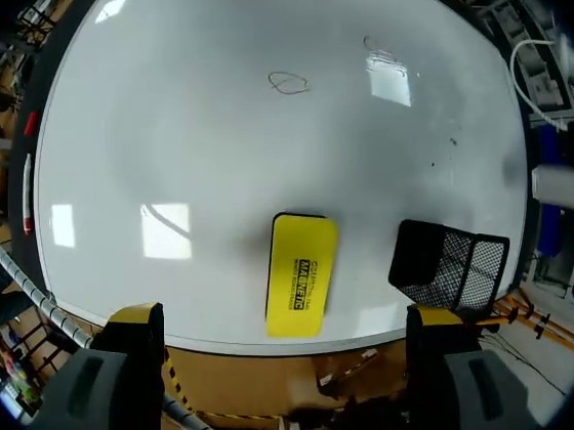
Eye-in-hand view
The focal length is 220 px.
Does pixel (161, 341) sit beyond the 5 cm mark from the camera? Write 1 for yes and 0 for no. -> 1
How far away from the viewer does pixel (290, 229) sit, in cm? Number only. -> 16.1
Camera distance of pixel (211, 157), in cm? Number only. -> 17.2
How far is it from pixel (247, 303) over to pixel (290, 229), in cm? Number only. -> 8.8
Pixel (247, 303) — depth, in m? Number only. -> 0.191
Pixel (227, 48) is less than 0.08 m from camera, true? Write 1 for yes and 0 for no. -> 0
